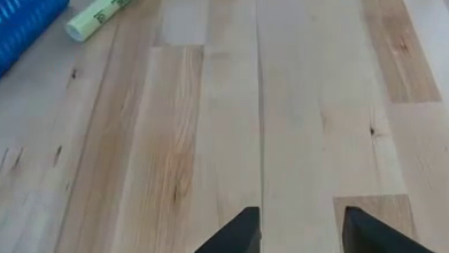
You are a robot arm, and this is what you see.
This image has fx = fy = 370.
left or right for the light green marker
Left
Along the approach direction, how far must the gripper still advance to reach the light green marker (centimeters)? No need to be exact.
Approx. 24 centimeters
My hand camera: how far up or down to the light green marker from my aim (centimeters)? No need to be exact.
Up 6 centimeters
